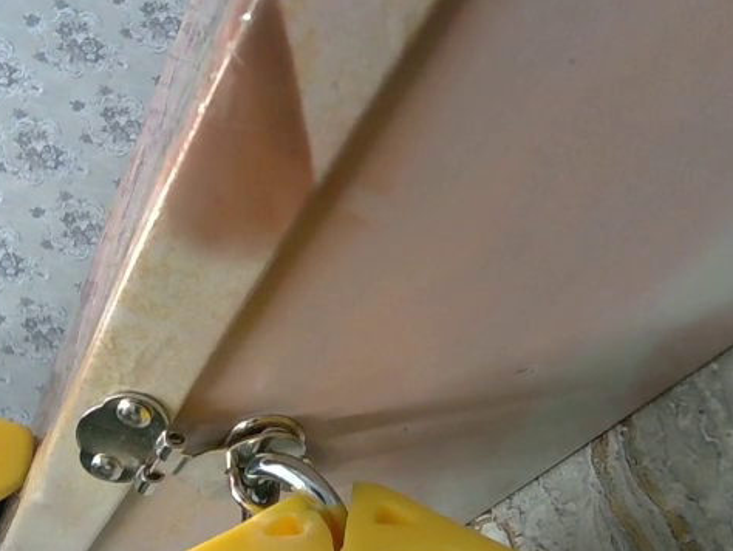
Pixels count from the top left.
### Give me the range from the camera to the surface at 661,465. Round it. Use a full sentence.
The range from the camera to the surface at 661,465 is 9 cm.

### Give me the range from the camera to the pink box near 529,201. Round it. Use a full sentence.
The range from the camera to the pink box near 529,201 is 7 cm.

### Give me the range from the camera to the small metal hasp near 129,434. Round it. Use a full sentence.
The range from the camera to the small metal hasp near 129,434 is 9 cm.

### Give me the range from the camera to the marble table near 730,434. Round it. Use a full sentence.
The range from the camera to the marble table near 730,434 is 9 cm.

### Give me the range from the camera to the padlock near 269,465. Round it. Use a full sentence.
The range from the camera to the padlock near 269,465 is 9 cm.

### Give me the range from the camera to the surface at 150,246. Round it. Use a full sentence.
The range from the camera to the surface at 150,246 is 6 cm.

